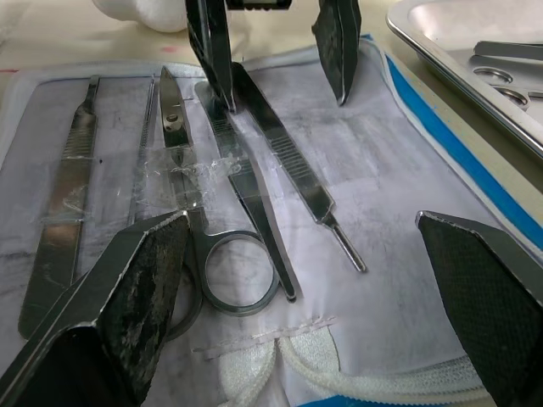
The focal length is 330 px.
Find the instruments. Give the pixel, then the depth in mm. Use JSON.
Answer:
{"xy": [229, 169], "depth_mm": 119}

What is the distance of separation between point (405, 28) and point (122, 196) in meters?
0.162

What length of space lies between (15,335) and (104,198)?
45 millimetres

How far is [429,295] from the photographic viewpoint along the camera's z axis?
0.091 metres

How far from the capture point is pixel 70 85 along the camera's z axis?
0.475 ft

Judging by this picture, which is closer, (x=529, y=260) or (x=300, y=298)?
(x=529, y=260)

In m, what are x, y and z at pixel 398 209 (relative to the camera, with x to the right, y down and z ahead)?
(0.042, 0.003, 0.110)

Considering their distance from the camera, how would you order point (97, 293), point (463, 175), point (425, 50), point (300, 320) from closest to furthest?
point (97, 293) < point (300, 320) < point (463, 175) < point (425, 50)

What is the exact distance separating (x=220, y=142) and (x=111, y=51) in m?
0.102

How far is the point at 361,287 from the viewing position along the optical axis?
0.094m

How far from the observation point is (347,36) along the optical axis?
138 mm

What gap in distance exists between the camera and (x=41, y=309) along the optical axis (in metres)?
0.084

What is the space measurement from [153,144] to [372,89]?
9.9cm

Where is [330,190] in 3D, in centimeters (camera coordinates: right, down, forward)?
(2.0, -0.4, 11.5)

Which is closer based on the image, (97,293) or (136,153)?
(97,293)

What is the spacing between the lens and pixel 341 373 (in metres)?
0.077

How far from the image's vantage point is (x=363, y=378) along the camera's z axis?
0.256 feet

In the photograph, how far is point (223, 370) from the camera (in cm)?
8.0
